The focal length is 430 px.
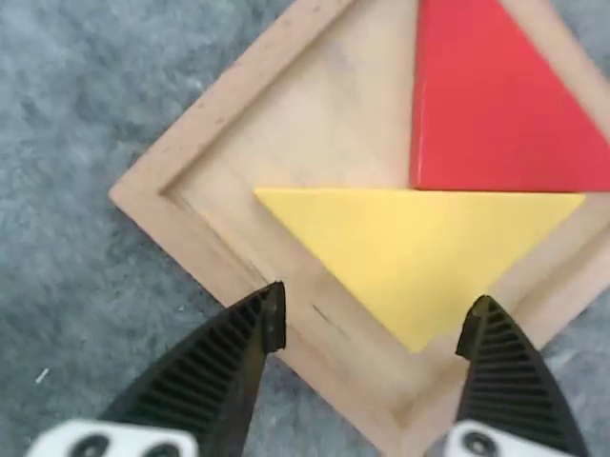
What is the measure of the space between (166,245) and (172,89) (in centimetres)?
4.5

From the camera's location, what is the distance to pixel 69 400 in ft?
0.438

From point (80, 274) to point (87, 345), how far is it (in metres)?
0.022

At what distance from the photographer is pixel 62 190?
0.126 m

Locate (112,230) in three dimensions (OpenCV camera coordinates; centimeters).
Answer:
(-6.0, 0.1, 12.8)

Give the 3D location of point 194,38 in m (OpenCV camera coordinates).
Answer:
(-0.034, -0.054, 0.122)

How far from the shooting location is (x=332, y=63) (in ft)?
0.410

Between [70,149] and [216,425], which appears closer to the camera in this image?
[216,425]

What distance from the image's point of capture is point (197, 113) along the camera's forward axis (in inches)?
4.81

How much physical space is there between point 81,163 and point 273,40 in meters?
0.065

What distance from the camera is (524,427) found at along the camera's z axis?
0.260 feet

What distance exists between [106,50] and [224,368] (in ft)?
0.308

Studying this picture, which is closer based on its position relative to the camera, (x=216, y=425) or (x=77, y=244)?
(x=216, y=425)

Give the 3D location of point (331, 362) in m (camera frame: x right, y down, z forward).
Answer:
(0.005, 0.042, 0.135)

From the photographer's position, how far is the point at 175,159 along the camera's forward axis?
12.2cm

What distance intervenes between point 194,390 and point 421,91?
0.319 ft

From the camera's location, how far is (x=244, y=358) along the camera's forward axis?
0.314 ft

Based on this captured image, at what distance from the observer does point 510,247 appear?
0.431 ft

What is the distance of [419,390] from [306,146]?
8.5cm

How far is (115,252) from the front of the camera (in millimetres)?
129
